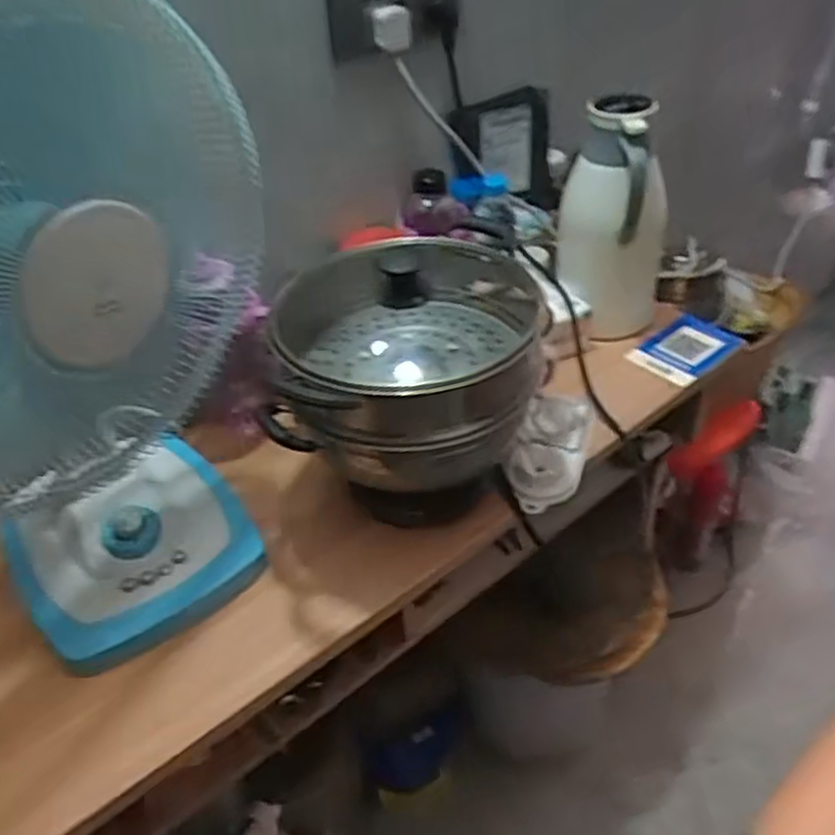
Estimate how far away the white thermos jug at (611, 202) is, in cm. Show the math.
Edges: (618, 93), (607, 341)
Real size: about 32.6 cm
Size in the image = sqrt((618 - 607)^2 + (341 - 93)^2) = 248 px
Focal length: about 750 px
Distance = focal length * real size / size in the image = 750 * 32.6 / 248 = 98.6 cm
